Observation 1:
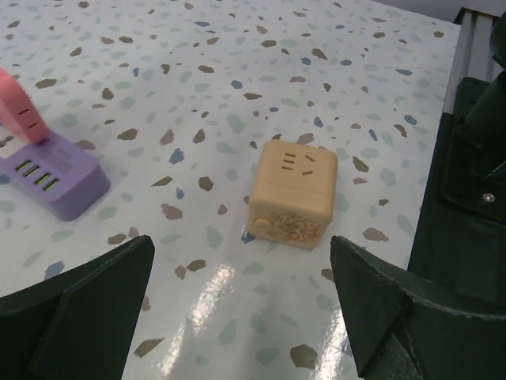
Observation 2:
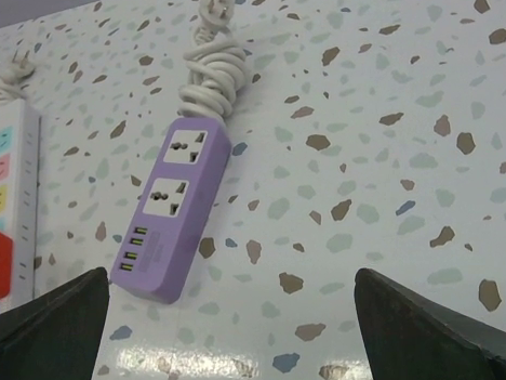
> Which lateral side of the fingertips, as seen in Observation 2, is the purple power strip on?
Left.
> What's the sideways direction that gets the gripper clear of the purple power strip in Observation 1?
Right.
